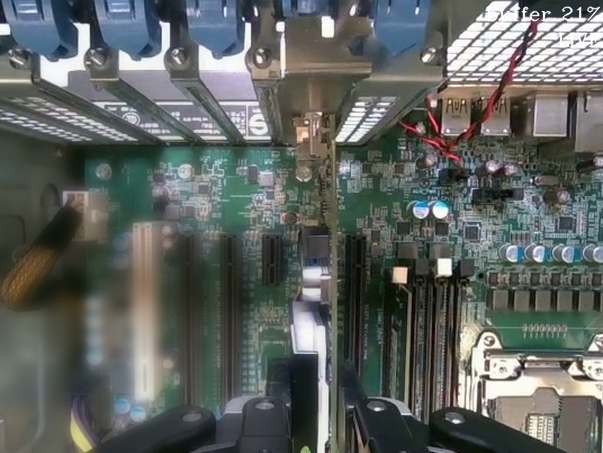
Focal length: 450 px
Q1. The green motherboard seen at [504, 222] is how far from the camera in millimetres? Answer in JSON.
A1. {"value_mm": 220}

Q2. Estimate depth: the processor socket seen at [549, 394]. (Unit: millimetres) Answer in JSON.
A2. {"value_mm": 223}

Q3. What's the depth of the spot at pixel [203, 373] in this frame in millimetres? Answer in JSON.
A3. {"value_mm": 220}

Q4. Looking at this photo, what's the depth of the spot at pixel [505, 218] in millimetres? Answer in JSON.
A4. {"value_mm": 220}

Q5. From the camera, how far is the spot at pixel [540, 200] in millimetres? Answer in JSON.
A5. {"value_mm": 220}

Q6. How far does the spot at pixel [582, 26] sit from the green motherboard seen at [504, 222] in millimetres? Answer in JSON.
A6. {"value_mm": 109}

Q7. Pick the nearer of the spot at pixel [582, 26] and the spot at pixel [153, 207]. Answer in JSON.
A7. {"value": "spot at pixel [582, 26]"}

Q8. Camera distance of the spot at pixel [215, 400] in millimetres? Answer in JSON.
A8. {"value_mm": 221}

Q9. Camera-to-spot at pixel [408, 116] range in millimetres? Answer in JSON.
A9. {"value_mm": 205}

